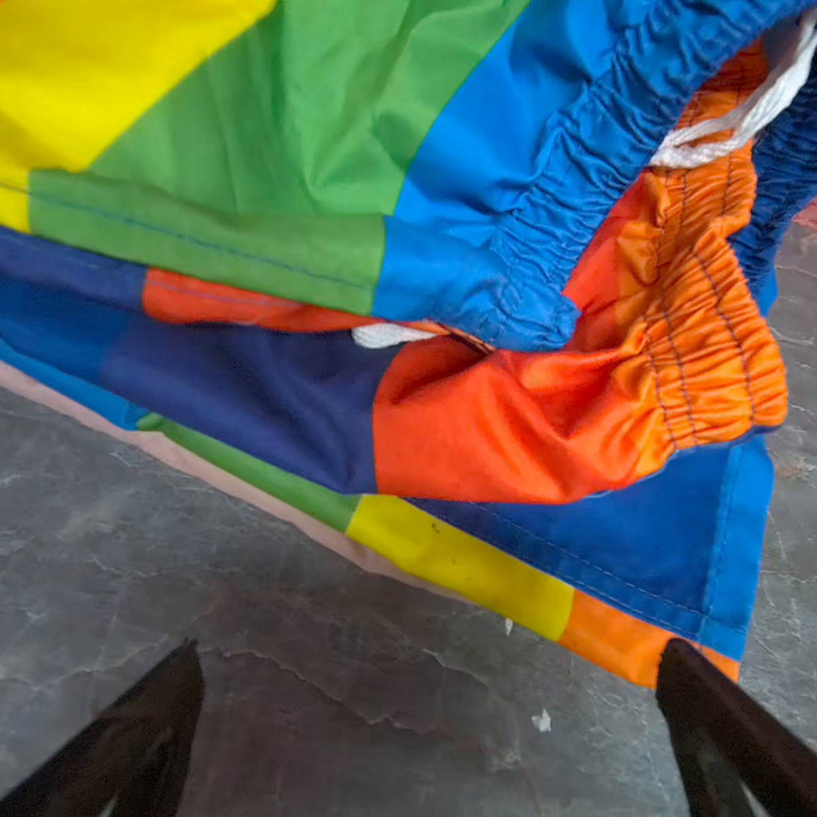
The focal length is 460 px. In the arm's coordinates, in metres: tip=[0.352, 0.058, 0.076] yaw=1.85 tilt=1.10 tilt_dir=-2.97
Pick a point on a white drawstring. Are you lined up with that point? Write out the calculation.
White drawstring: at (769, 100)
Going straight down, the gripper lands at: (384, 703)
Error right in the picture ≈ 0.086 m
Error up in the picture ≈ 0.126 m
Picture right, in the arm's axes = (cos(yaw), sin(yaw)) = (cos(1.85), sin(1.85)) = (-0.276, 0.961)
Picture up, in the arm's axes = (-sin(yaw), cos(yaw)) = (-0.961, -0.276)
Move = error right × picture right + error up × picture up = 0.086 × (-0.276, 0.961) + 0.126 × (-0.961, -0.276) = (-0.145, 0.048) m
New position = tip + move = (0.352, 0.058) + (-0.145, 0.048) = (0.207, 0.106) m
Distance to move = √((-0.145)² + 0.048²) = 0.153 m
Lined up (within 0.02 m)? 0.153 ≥ 0.02, so no
